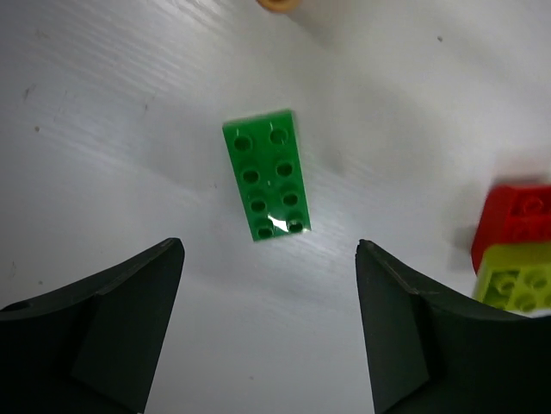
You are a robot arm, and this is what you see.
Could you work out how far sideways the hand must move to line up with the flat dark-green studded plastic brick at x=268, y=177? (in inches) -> For the flat dark-green studded plastic brick at x=268, y=177: 0.1 inches to the right.
